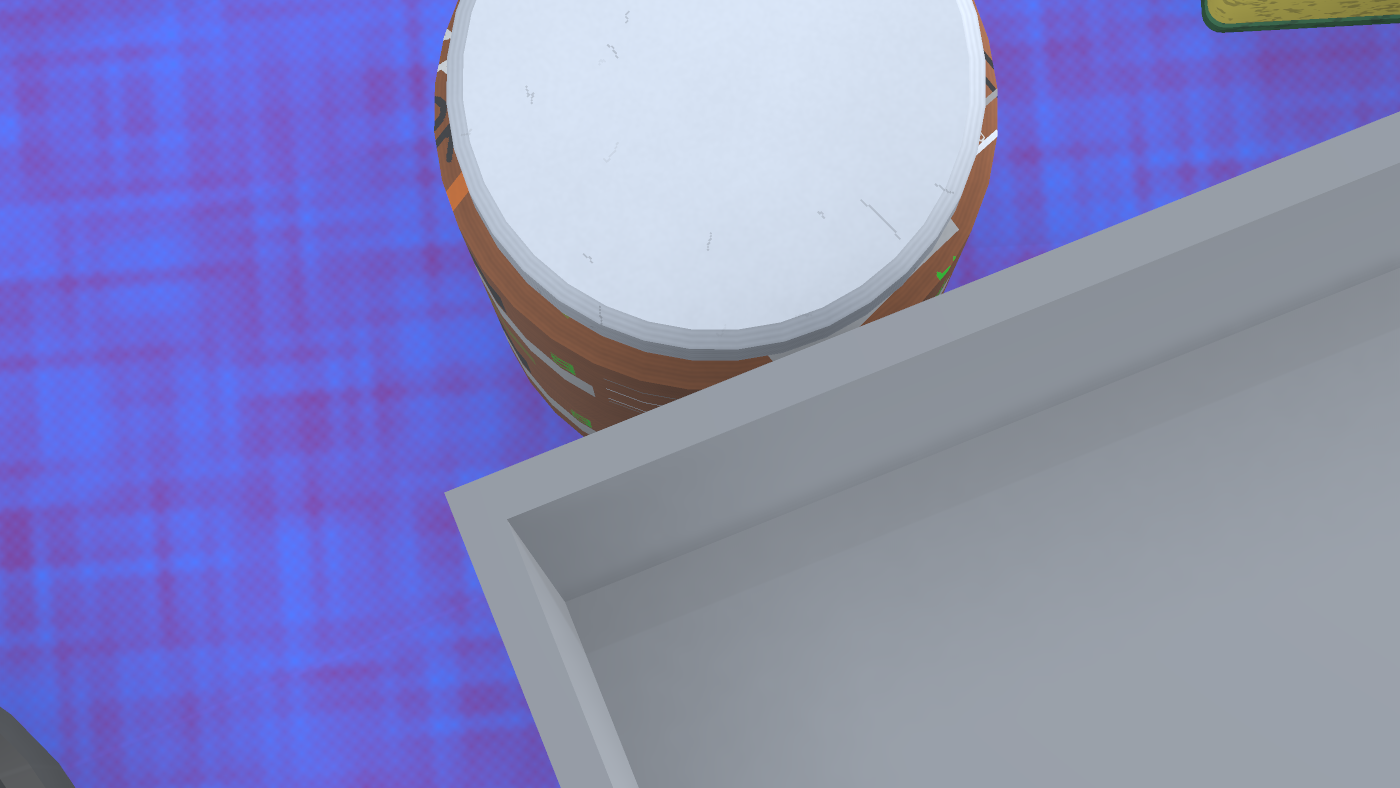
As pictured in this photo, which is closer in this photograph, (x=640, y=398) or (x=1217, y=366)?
(x=640, y=398)

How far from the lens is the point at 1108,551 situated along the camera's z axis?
58.3 centimetres

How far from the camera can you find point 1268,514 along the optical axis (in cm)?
58.3

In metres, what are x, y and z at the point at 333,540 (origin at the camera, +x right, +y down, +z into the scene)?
(-0.055, 0.022, 0.586)

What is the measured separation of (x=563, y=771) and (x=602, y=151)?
0.241 feet

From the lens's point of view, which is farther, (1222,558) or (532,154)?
(1222,558)

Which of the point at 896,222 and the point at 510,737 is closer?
the point at 896,222

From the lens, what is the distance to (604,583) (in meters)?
0.576

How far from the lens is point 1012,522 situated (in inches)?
22.96

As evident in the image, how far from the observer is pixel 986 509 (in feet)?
1.914

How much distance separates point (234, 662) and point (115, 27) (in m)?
0.099

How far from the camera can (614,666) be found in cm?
58.1

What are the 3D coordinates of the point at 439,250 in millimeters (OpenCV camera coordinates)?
(-40, -22, 591)

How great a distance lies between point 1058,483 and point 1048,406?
0.012 m

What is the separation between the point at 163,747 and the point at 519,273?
159 millimetres

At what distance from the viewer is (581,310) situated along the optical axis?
441 millimetres

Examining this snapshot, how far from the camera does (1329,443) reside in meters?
0.584
